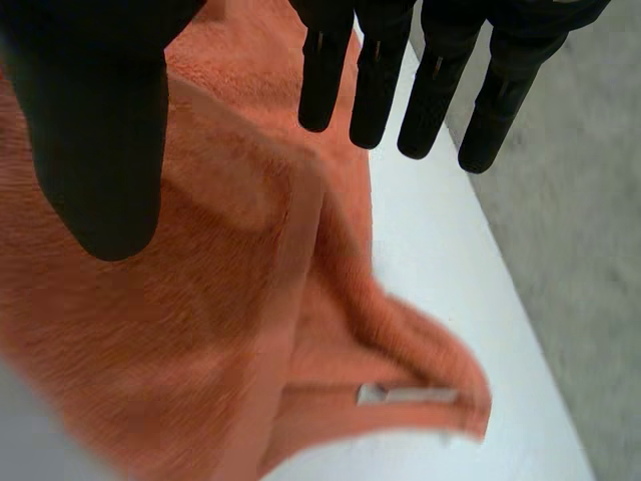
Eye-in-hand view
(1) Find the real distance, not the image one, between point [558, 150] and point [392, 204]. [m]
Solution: 0.287
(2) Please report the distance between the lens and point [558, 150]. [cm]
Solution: 48.7
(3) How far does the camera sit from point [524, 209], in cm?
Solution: 51.4
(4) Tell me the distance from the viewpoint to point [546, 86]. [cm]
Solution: 49.3
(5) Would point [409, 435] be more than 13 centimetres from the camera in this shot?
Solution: yes
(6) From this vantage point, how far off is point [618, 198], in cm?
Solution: 44.8
